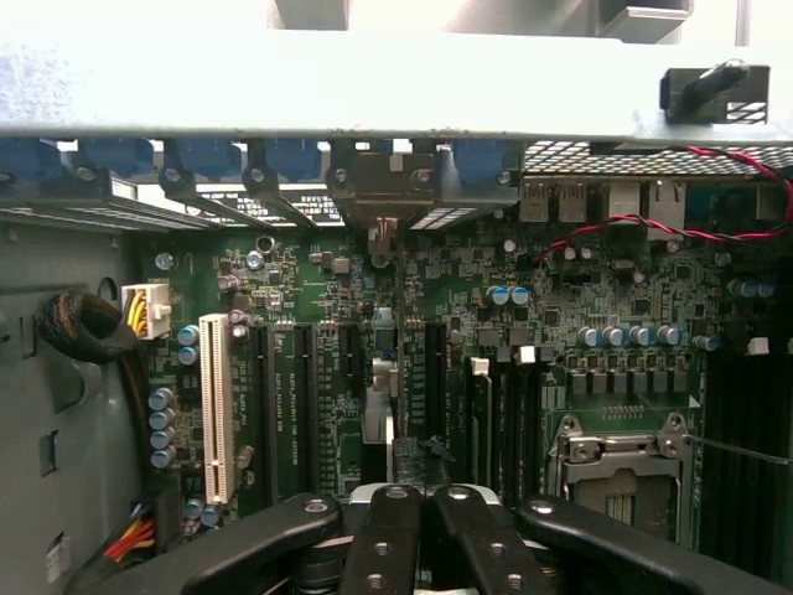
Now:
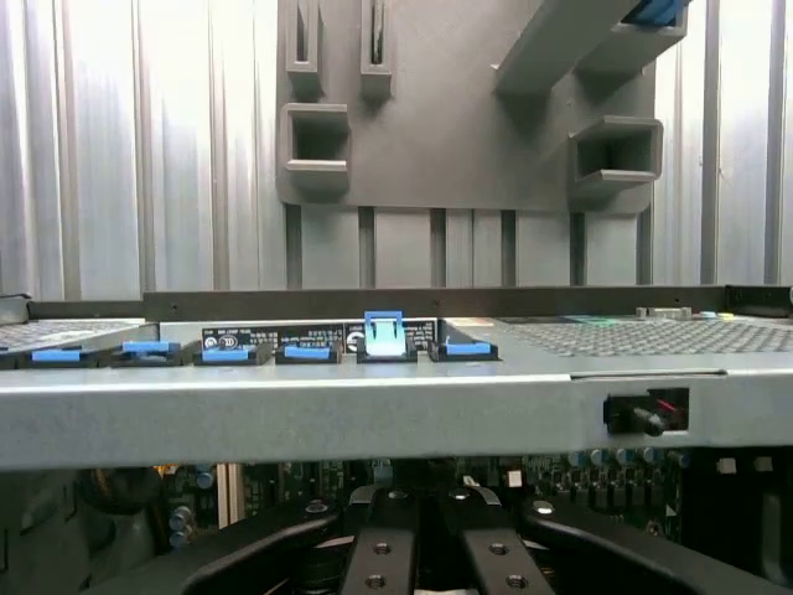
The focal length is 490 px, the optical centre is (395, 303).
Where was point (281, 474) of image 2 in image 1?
[271, 348]
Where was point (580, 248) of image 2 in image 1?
hidden
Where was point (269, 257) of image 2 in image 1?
hidden
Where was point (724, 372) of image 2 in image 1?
out of view
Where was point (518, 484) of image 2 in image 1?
[531, 360]
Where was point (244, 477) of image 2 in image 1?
[231, 357]
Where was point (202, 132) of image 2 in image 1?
out of view
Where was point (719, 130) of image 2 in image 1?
out of view
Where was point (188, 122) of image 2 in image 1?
out of view
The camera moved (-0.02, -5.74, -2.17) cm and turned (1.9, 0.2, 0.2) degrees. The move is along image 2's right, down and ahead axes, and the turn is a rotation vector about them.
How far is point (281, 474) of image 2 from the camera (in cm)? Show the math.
In image 1: (271, 348)
Lens distortion: small
Without the rotation = (271, 348) rotated by (-1.9, -0.2, -0.2) degrees = (269, 365)
Shift in y = 365 - 474 = -109 px
Pixels from centre = 365 - 303 = 62 px
Depth = (focal length * move down - pixels from centre * move ahead) / shift = (490 * (-5.74) - 62 * (-2.17)) / (-109) = (-2812.6 - (-134.54)) / (-109) = -2678.06 / (-109) = 24.6 cm
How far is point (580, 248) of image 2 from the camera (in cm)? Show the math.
In image 1: hidden, so can't triangulate
Depth ~ 27.9 cm
